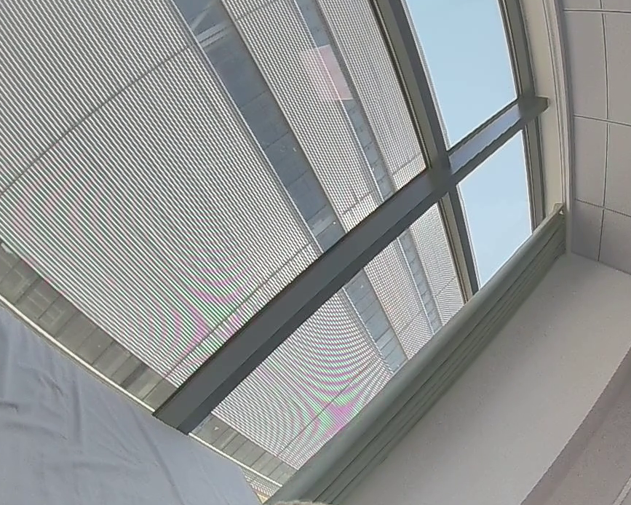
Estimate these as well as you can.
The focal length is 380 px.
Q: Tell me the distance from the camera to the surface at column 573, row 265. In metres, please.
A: 2.43
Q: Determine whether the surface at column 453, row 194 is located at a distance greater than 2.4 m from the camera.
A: No.
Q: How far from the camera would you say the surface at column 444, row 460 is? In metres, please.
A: 1.77
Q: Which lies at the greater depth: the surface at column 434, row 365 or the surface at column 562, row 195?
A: surface at column 562, row 195
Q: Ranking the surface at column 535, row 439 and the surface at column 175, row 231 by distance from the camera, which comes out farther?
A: surface at column 535, row 439
